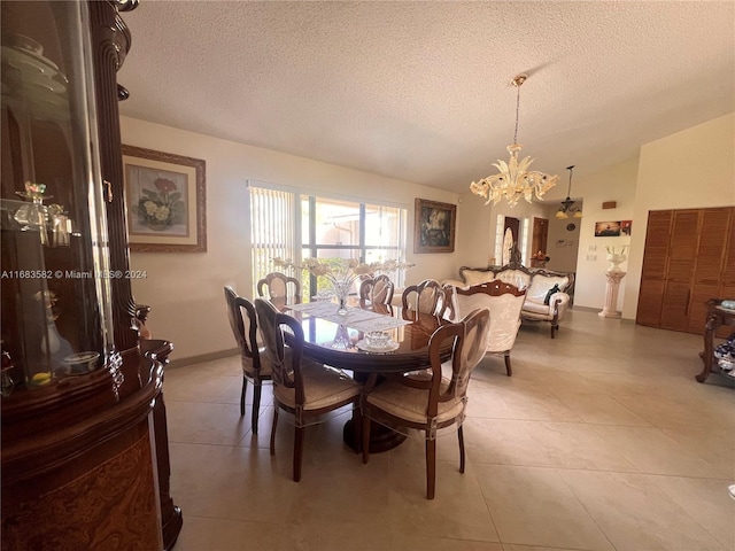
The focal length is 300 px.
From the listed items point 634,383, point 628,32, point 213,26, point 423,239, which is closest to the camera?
point 213,26

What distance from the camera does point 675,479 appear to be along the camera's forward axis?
5.55ft

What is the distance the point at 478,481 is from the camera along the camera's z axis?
1669 mm

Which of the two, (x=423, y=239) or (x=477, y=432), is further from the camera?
(x=423, y=239)

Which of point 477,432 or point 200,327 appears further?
point 200,327

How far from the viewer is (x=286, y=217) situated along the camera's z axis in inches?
148

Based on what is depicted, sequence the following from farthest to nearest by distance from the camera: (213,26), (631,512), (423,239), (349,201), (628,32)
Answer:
(423,239), (349,201), (628,32), (213,26), (631,512)

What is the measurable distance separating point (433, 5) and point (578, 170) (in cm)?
542

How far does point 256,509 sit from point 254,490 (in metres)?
0.12

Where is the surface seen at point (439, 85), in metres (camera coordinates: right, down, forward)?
(0.66, -1.73, 2.71)

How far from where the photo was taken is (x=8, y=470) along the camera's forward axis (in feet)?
1.63

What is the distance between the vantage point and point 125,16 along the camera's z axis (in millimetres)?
1751

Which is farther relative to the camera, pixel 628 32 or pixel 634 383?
pixel 634 383

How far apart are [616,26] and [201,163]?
375 centimetres

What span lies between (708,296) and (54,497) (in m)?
6.88

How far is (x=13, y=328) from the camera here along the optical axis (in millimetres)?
663

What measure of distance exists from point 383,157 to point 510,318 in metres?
2.66

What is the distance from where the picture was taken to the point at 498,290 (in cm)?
287

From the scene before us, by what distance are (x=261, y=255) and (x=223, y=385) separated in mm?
1514

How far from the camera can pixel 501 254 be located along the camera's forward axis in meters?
6.82

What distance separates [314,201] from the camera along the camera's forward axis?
13.0 feet

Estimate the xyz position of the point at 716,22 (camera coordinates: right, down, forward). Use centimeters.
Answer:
(277, -201, 236)

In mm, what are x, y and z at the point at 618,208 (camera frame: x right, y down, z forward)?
(4818, -1290, 5695)
